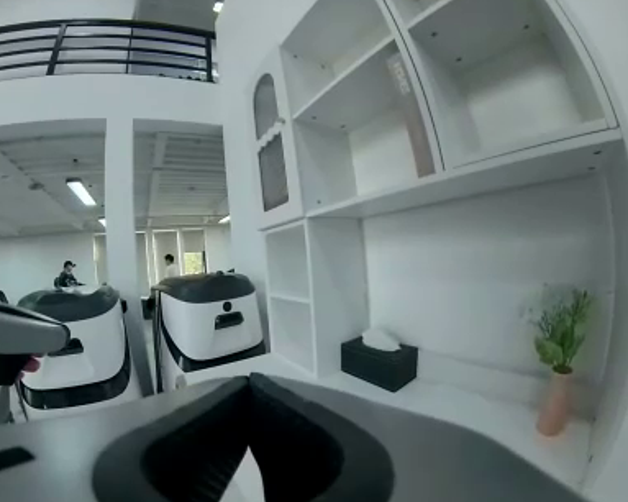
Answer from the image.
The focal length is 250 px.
<question>I need to know: is the spot at pixel (232, 286) over 200 cm from the camera?
A. No
B. Yes</question>
<answer>A</answer>
<question>Camera-to-spot at pixel (261, 305) range?
A. 55 cm
B. 77 cm
C. 153 cm
D. 108 cm</question>
<answer>C</answer>
<question>Checking: how far is the spot at pixel (153, 241) from the spot at pixel (82, 186)?
A. 234 cm
B. 461 cm</question>
<answer>A</answer>
<question>What's the depth of the spot at pixel (82, 186) in this frame?
A. 209 cm
B. 112 cm</question>
<answer>A</answer>
<question>depth of the spot at pixel (99, 186)
A. 1287 cm
B. 266 cm
C. 585 cm</question>
<answer>B</answer>
<question>What's the distance from my viewpoint to the spot at pixel (153, 241)?
A. 905 cm
B. 429 cm
C. 204 cm</question>
<answer>B</answer>
